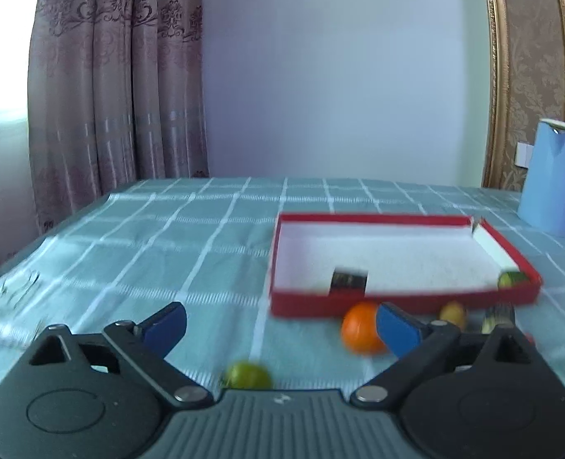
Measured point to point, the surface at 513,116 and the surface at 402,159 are 492 mm apart.
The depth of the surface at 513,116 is 827 mm.
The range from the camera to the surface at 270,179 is 724 mm.
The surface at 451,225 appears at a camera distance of 424 mm.
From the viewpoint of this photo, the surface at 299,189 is 652 mm away.
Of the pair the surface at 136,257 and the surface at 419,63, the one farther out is the surface at 419,63.
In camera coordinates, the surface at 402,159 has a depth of 1133 mm.
